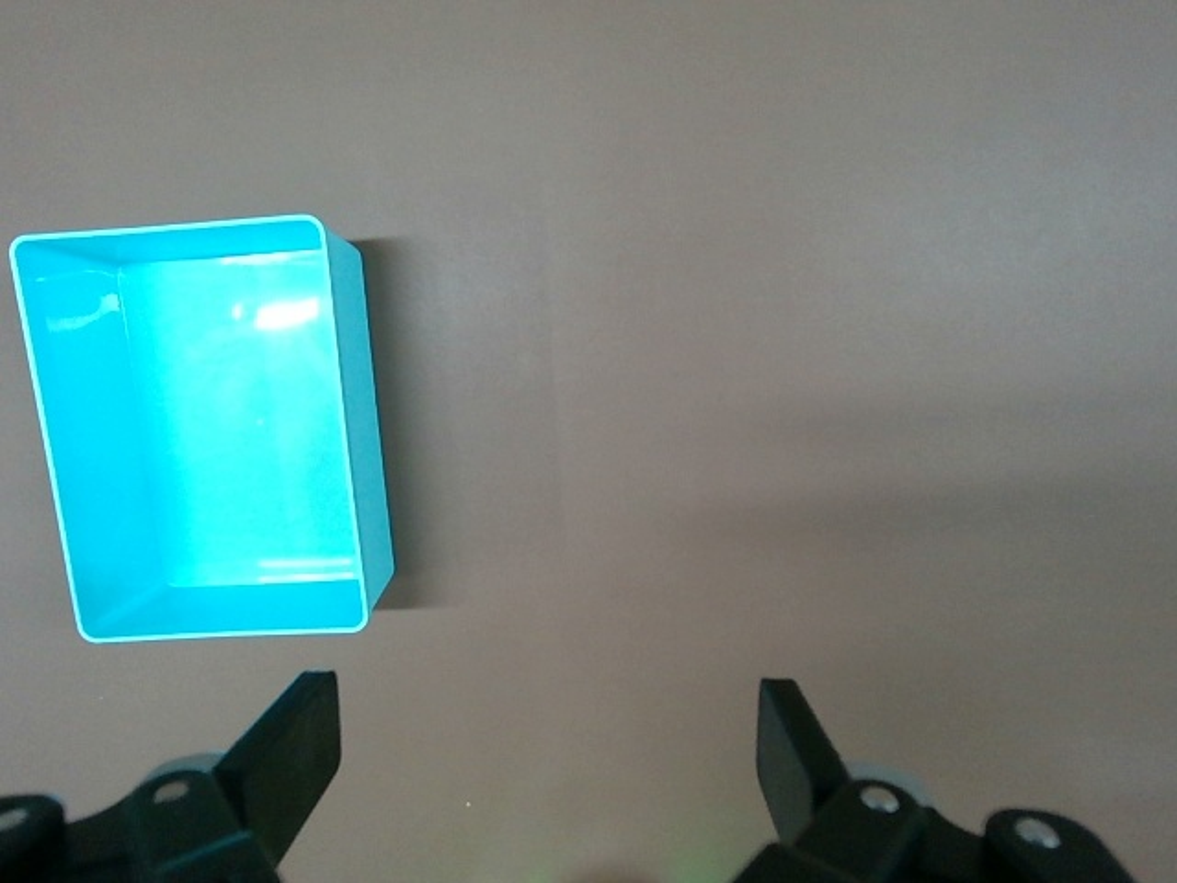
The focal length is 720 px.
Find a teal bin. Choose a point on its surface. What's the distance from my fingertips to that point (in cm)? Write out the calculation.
Where the fingertips would meet: at (549, 718), depth ≈ 16.4 cm
Teal bin: at (203, 350), depth ≈ 63.5 cm
Ahead = object depth - fingertip depth = 63.5 - 16.4 = 47.1 cm
Right of the fingertips ≈ -34.0 cm
Down from the fingertips ≈ -15.1 cm
Distance = √(ahead² + right² + down²) = √(47.1² + (-34.0)² + (-15.1)²) = 60.0 cm
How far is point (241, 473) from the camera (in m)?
0.651
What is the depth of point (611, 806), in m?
0.689
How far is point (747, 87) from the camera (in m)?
0.585
